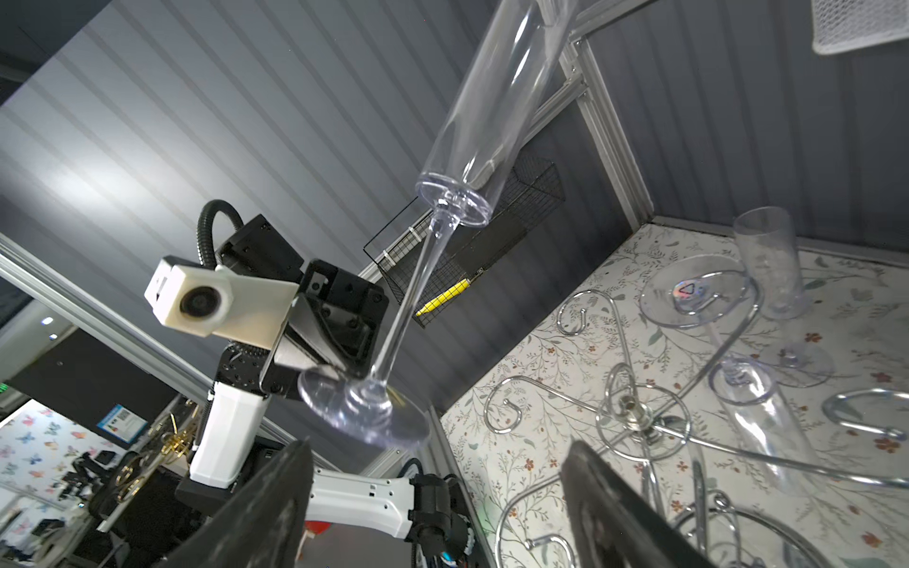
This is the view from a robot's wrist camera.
the stem at <443, 223> alignment move from the gripper's centerline ... 0.2 inches right / 1.3 inches up
forward distance from the jaw tips along the gripper's pointing direction to the stem at <443, 223> ... 4.1 inches
